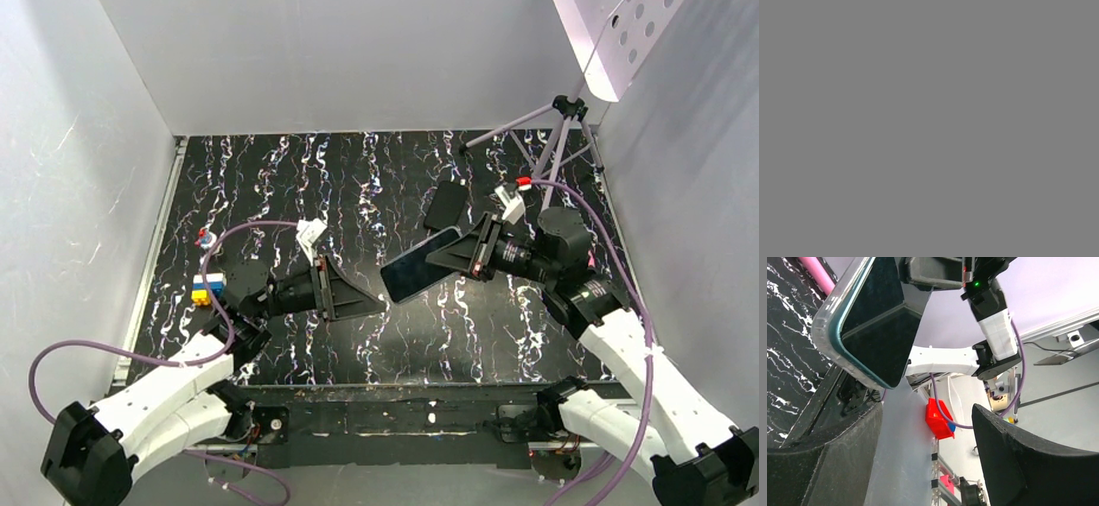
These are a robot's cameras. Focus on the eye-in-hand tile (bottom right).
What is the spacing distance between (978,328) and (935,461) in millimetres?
548

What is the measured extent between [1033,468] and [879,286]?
0.12 meters

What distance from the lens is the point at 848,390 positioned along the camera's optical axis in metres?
0.48

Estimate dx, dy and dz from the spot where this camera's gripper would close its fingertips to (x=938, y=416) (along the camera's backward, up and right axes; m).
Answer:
(-0.752, -0.129, 0.040)

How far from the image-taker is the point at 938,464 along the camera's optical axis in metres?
0.82

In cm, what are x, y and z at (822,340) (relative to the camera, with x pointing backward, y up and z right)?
(-10.4, 2.2, -5.5)

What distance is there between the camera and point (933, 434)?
3.007 feet

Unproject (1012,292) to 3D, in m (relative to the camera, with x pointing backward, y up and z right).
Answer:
(-0.660, 0.299, 0.272)

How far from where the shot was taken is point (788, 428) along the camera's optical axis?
32.3cm

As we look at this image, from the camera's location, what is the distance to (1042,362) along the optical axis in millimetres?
774

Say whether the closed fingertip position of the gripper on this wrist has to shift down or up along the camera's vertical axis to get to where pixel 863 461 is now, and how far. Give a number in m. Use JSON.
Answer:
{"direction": "down", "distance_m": 0.023}

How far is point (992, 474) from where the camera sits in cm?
10.1

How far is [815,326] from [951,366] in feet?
1.40

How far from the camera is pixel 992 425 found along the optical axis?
10.1 centimetres

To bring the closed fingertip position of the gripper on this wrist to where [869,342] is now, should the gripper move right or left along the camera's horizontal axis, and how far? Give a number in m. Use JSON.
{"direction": "left", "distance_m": 0.035}

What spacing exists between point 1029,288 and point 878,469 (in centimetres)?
70.2

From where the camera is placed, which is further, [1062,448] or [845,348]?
[845,348]

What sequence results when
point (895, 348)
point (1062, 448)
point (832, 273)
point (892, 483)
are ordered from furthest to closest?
1. point (832, 273)
2. point (892, 483)
3. point (895, 348)
4. point (1062, 448)

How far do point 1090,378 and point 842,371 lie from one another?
3262 millimetres

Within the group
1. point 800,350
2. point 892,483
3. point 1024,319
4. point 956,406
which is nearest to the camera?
point 800,350

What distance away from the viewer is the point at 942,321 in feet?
2.44

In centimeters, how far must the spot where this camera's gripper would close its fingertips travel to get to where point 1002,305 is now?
27.9

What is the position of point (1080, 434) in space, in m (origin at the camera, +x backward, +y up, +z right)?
(-2.327, -0.597, 1.750)

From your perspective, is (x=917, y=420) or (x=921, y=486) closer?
(x=921, y=486)

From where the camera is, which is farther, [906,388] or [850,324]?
[906,388]

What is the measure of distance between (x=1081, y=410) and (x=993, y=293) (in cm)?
287.8

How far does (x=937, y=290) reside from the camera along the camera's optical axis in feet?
0.67
